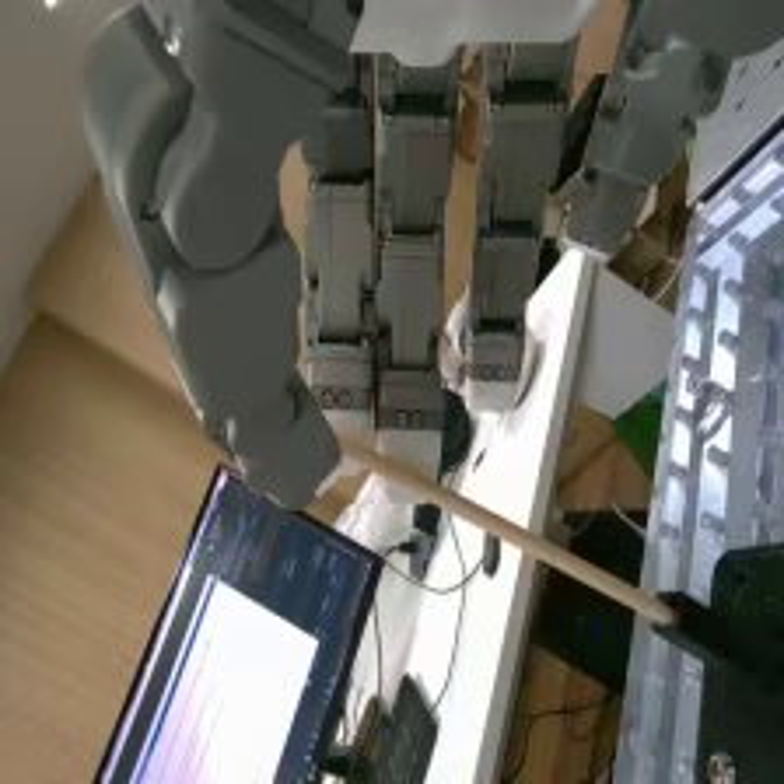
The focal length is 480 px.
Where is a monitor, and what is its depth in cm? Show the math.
Location: (246, 649)
Opposite edges: (154, 623), (340, 695)
Apparent size = sqrt((340 - 154)^2 + (695 - 623)^2) = 199 px
Physical size ≈ 32.6 cm
Depth = focal length * physical size / apparent size = 480 * 32.6 / 199 = 78.6 cm
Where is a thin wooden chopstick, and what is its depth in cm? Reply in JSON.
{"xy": [523, 540], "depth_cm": 15.2}
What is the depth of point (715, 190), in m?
0.303
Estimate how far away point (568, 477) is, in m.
1.958
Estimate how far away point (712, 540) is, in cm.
21.1
